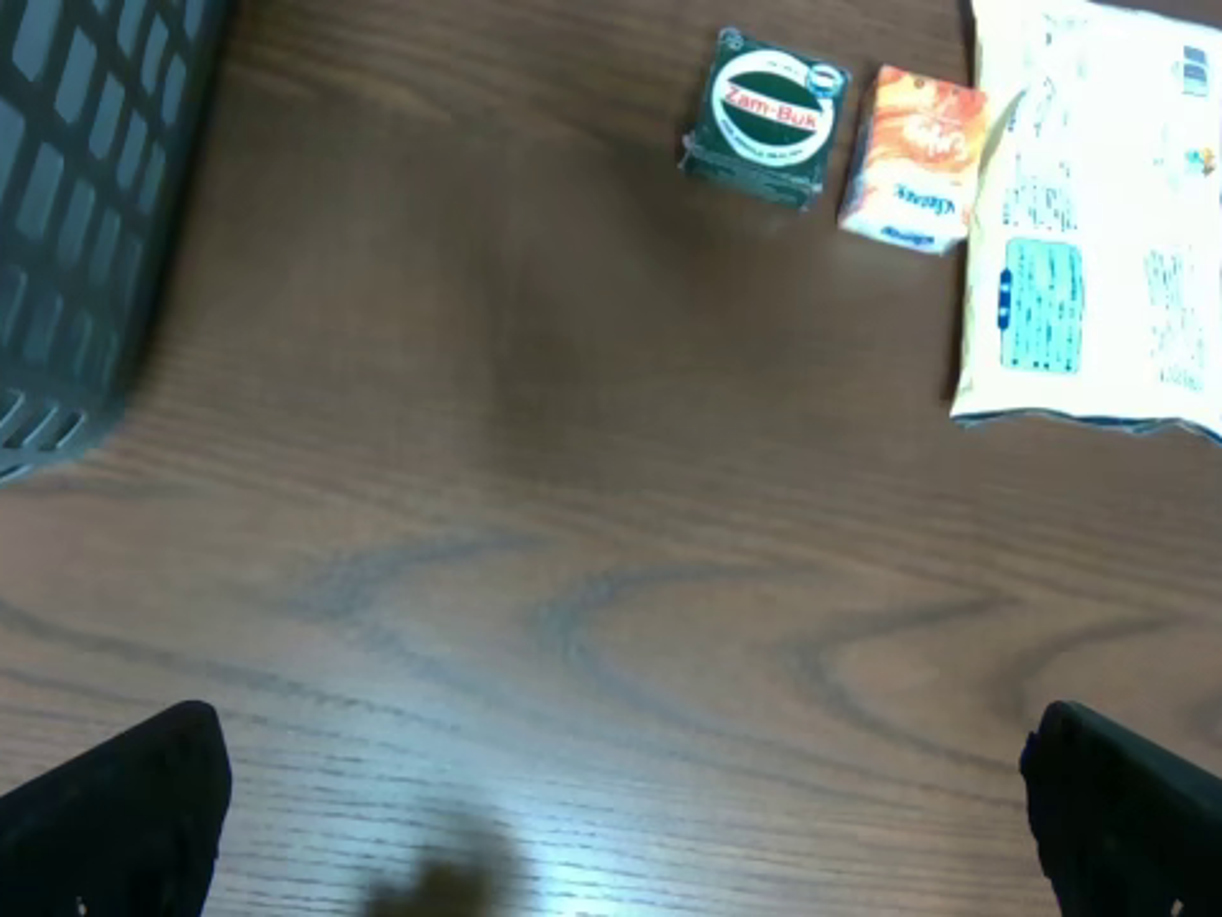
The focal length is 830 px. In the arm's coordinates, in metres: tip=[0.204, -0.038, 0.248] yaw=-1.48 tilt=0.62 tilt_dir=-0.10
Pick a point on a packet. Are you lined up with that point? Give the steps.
Packet: pixel (1098, 225)
Where the gripper would land if it went straight down: (533, 633)
Offset right in the picture ≈ 0.242 m
Offset up in the picture ≈ 0.180 m
Picture right, in the arm's axes = (cos(yaw), sin(yaw)) = (cos(-1.48), sin(-1.48)) = (0.091, -0.996)
Picture up, in the arm's axes = (-sin(yaw), cos(yaw)) = (0.996, 0.091)
Move = offset right × picture right + offset up × picture up = 0.242 × (0.091, -0.996) + 0.180 × (0.996, 0.091) = (0.201, -0.225) m
New position = tip + move = (0.204, -0.038) + (0.201, -0.225) = (0.405, -0.263) m
Distance to move = √(0.201² + (-0.225)²) = 0.302 m
Lined up (within 0.02 m)? 0.302 ≥ 0.02, so no
